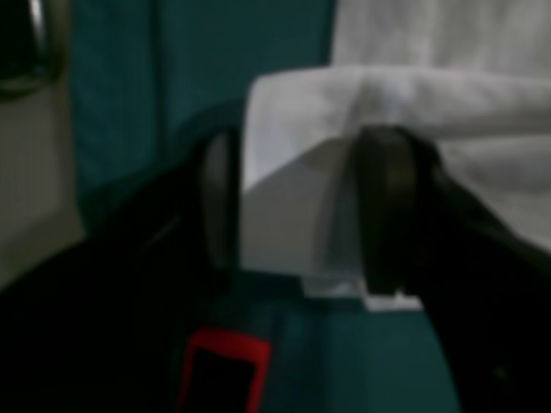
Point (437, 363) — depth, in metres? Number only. 0.13
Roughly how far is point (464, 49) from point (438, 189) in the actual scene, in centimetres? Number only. 5
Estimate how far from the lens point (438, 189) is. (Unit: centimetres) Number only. 8
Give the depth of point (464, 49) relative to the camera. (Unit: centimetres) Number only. 11
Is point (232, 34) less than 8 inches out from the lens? yes
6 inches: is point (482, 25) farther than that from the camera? no
